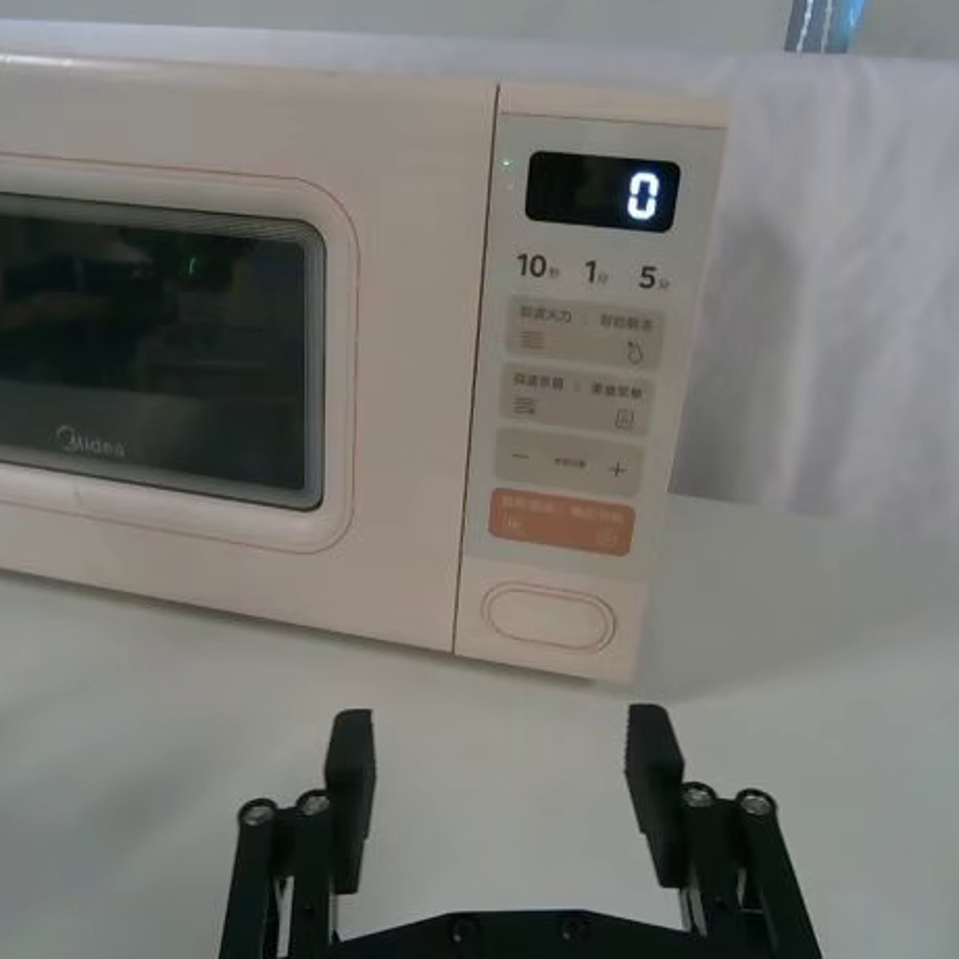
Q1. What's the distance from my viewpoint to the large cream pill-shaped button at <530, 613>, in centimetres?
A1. Looks like 36.0 centimetres.

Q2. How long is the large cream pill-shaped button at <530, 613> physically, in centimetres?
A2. Around 5.8 centimetres long.

